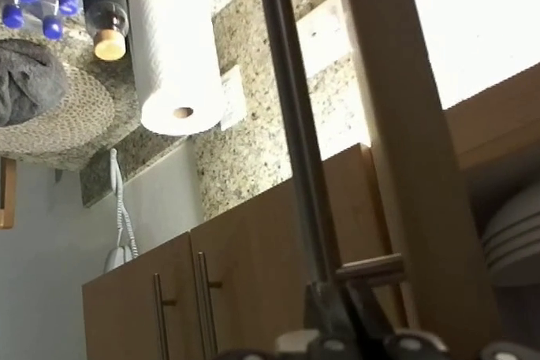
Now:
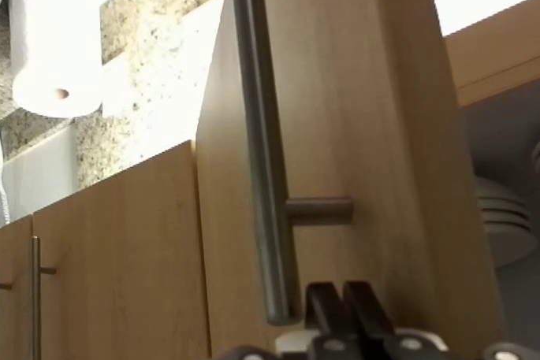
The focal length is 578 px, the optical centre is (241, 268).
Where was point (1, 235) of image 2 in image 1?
[159, 253]
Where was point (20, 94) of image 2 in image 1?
[148, 116]
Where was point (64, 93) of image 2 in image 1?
[188, 111]
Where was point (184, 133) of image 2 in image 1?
hidden
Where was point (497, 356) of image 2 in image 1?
on the gripper
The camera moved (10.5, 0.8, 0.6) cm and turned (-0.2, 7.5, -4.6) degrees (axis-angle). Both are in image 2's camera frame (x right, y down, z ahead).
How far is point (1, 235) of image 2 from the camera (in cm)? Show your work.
In image 1: (159, 253)
Lens distortion: small
With the camera's turn undone = (159, 253) rotated by (0.2, -7.5, 4.6) degrees = (82, 241)
Parallax in x = 82 - 1 = 81 px
Pixels from centre = 82 - 241 = -159 px
Depth = (focal length * move right - pixels from centre * move ahead) / parallax = (578 * 10.5 - (-159) * 0.6) / 81 = (6069 - (-95.4)) / 81 = 6164.4 / 81 = 76.1 cm
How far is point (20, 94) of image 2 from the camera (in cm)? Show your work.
In image 1: (148, 116)
Lens distortion: small
With the camera's turn undone = (148, 116) rotated by (0.2, -7.5, 4.6) degrees = (81, 99)
Parallax in x = 81 - 20 = 61 px
Pixels from centre = 81 - 241 = -160 px
Depth = (focal length * move right - pixels from centre * move ahead) / parallax = (578 * 10.5 - (-160) * 0.6) / 61 = (6069 - (-96)) / 61 = 6165 / 61 = 101.1 cm
